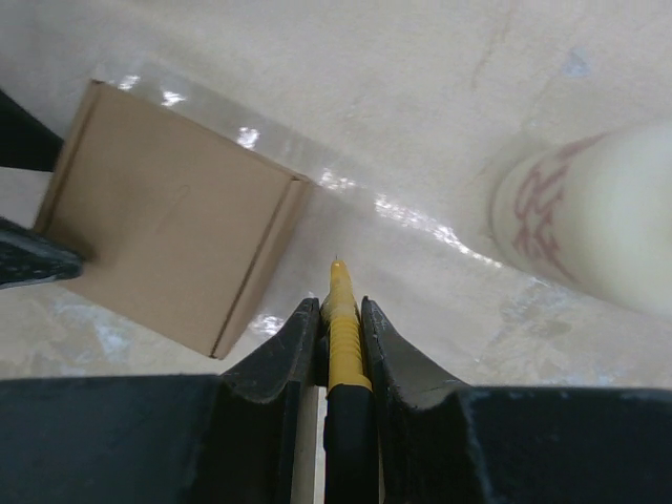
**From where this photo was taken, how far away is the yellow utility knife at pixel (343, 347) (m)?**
0.102 metres

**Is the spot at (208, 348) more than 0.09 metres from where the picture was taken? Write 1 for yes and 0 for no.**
1

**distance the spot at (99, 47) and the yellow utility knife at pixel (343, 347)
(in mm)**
259 millimetres

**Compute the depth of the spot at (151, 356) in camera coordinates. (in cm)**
27.4 centimetres

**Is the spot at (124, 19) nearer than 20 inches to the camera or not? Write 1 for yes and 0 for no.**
1

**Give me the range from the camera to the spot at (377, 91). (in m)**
0.251 metres

